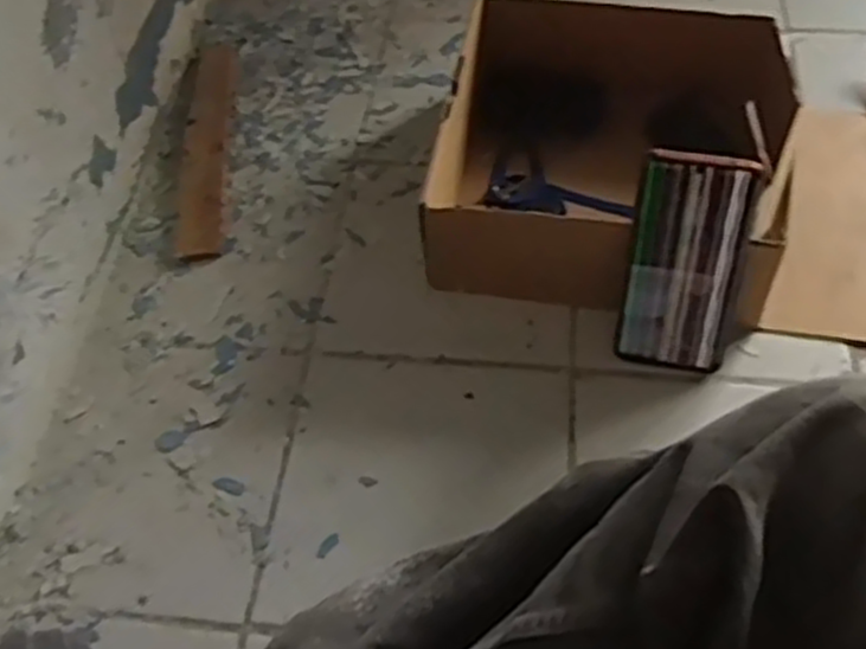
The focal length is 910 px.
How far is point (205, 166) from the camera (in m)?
0.839
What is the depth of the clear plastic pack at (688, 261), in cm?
62.9
